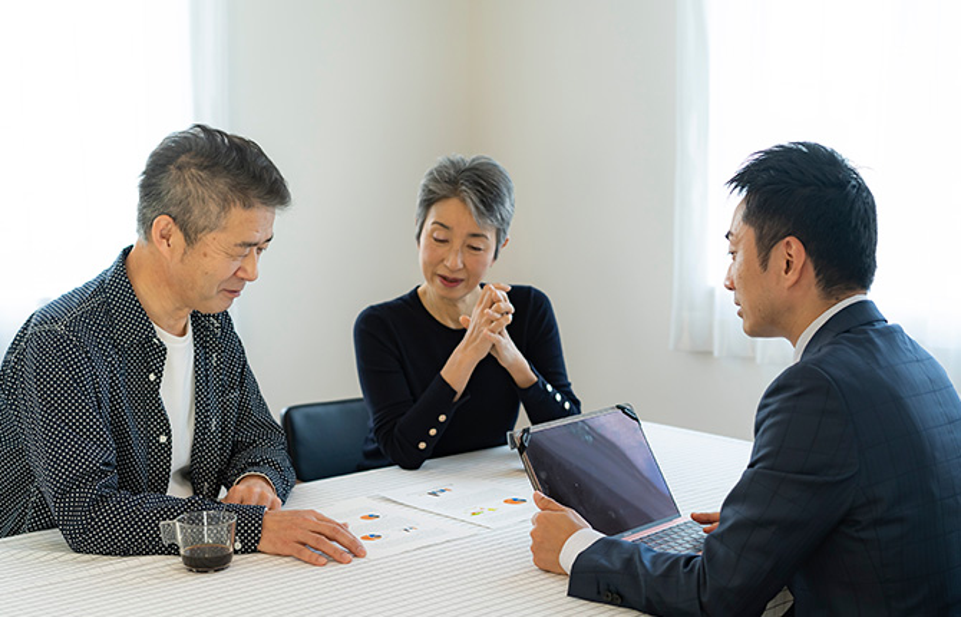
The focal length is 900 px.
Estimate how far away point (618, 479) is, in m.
1.63
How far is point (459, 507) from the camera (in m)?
1.79
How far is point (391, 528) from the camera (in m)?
1.62
